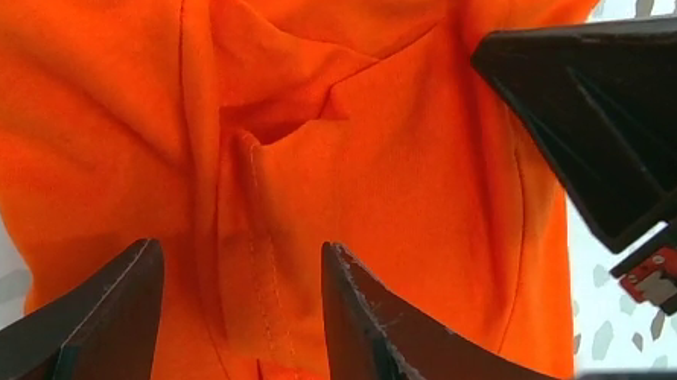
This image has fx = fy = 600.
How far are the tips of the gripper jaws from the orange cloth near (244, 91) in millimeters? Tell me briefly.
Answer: 51 millimetres, roughly.
